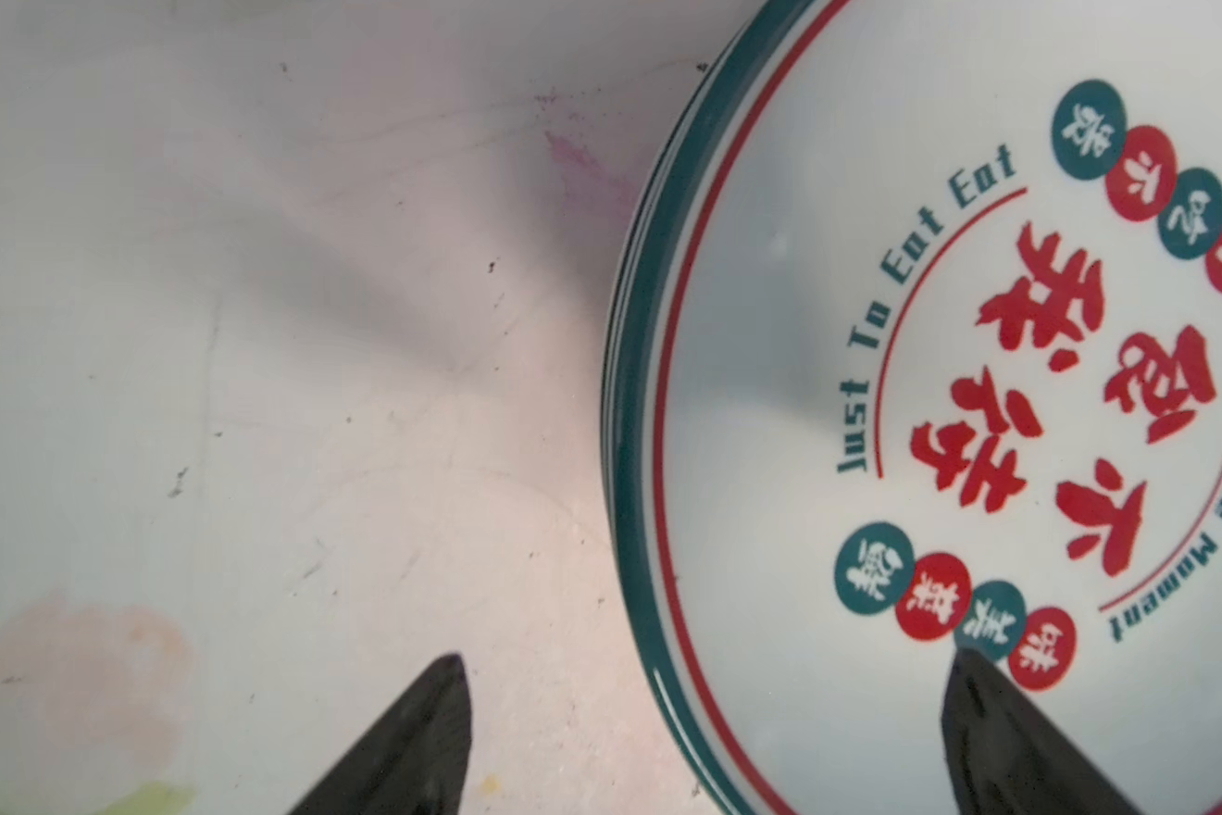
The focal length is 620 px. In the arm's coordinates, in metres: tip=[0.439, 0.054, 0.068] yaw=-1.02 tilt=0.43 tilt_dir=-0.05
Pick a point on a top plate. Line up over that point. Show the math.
Top plate: at (1063, 335)
Where the gripper would land: (688, 660)
Gap right in the image ≈ 0.089 m
Gap up in the image ≈ 0.042 m
Image right, in the arm's axes = (cos(yaw), sin(yaw)) = (cos(-1.02), sin(-1.02)) = (0.523, -0.852)
Image up, in the arm's axes = (-sin(yaw), cos(yaw)) = (0.852, 0.523)
Move = gap right · image right + gap up · image up = 0.089 · (0.523, -0.852) + 0.042 · (0.852, 0.523) = (0.082, -0.054) m
Goal = tip + move = (0.439, 0.054) + (0.082, -0.054) = (0.521, 0.000) m
Distance to move = √(0.082² + (-0.054)²) = 0.098 m
Already lined up (within 0.02 m)? 0.098 ≥ 0.02, so no
